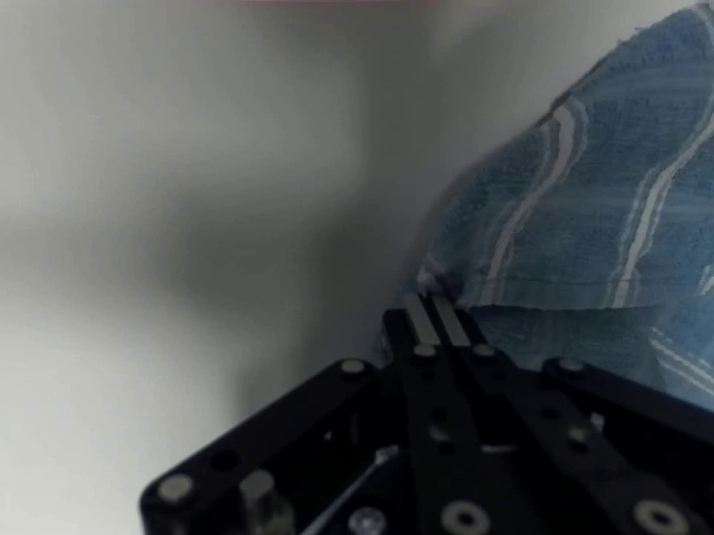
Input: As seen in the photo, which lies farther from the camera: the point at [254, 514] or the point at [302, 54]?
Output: the point at [302, 54]
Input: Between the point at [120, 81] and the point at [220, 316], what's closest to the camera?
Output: the point at [120, 81]
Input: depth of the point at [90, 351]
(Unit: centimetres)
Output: 15.3 cm
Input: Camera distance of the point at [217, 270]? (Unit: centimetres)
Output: 16.2 cm
